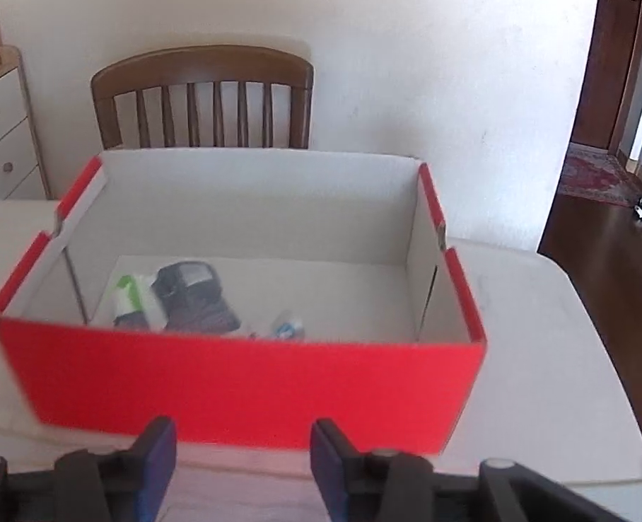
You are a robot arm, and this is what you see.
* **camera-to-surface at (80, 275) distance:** 0.38 m.
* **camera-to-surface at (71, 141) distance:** 1.18 m.
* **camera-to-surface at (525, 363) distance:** 0.40 m.
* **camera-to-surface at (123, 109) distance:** 1.03 m.
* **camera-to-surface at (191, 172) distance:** 0.43 m.
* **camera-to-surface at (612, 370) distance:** 0.40 m.
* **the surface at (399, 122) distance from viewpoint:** 1.15 m.
